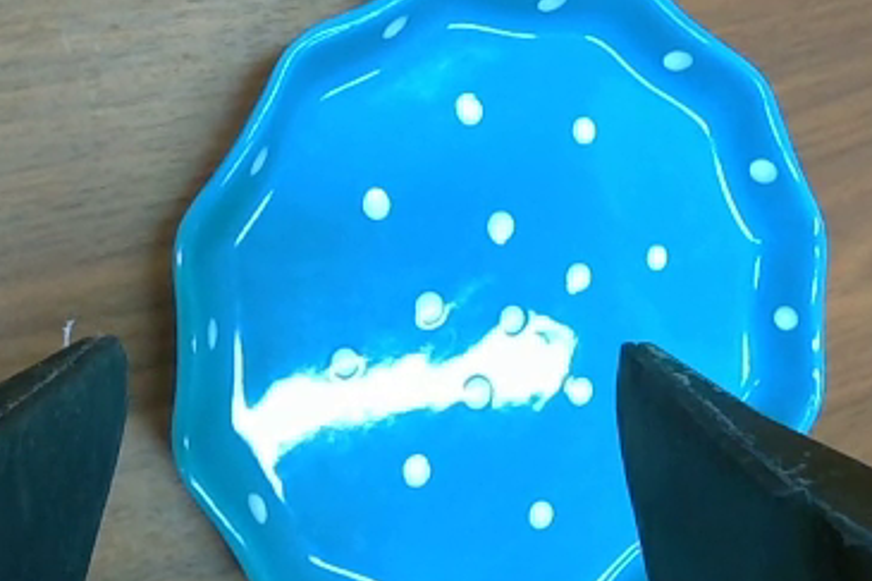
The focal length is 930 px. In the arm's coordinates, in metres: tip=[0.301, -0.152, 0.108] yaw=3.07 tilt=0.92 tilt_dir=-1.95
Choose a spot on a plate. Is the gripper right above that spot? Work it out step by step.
Plate: pixel (502, 321)
Spot straight below the gripper: (254, 316)
Error right in the image ≈ 0.068 m
Error up in the image ≈ -0.004 m
Image right, in the arm's axes = (cos(yaw), sin(yaw)) = (cos(3.07), sin(3.07)) = (-0.997, 0.072)
Image up, in the arm's axes = (-sin(yaw), cos(yaw)) = (-0.072, -0.997)
Move = error right * image right + error up * image up = 0.068 * (-0.997, 0.072) + (-0.004) * (-0.072, -0.997) = (-0.068, 0.009) m
Target = tip + move = (0.301, -0.152) + (-0.068, 0.009) = (0.233, -0.143) m
Distance to move = sqrt((-0.068)^2 + 0.009^2) = 0.069 m
Lined up (within 0.02 m)? 0.069 >= 0.02, so no
